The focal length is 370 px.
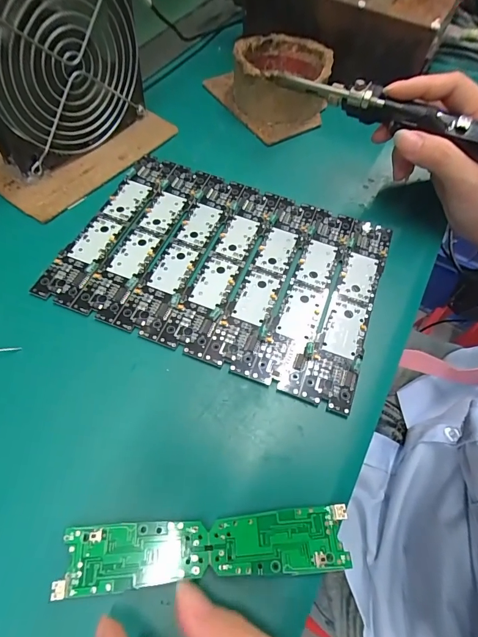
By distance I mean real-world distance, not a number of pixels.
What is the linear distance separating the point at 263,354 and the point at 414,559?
19.9cm

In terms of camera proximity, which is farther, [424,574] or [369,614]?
[369,614]

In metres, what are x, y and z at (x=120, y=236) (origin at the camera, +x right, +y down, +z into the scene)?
(-0.081, -0.056, 0.257)

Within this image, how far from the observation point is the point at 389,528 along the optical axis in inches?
12.06

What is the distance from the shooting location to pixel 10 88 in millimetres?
228

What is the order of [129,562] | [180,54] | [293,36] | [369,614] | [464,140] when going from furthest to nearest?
1. [180,54]
2. [293,36]
3. [369,614]
4. [464,140]
5. [129,562]

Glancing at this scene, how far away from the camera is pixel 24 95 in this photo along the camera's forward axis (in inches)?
9.27

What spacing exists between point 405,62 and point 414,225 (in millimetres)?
162

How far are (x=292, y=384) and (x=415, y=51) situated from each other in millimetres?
309

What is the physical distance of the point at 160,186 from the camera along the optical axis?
0.280 metres

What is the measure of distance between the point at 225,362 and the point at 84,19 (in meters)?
0.233

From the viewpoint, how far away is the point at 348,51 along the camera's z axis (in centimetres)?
32.7

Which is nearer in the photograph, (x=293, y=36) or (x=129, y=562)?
(x=129, y=562)

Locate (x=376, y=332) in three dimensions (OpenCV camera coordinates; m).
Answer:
(0.084, 0.008, 0.229)

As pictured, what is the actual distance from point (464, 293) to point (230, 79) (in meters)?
0.289

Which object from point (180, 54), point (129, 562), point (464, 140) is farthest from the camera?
point (180, 54)

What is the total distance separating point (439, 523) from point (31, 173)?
0.390m

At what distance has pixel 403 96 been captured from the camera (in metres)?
0.241

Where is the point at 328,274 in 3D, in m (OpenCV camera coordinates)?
(0.060, -0.030, 0.251)

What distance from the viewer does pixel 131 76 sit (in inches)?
11.40

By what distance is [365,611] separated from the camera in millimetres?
310

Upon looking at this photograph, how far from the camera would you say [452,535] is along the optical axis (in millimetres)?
265

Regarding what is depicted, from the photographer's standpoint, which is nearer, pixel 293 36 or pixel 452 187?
pixel 452 187
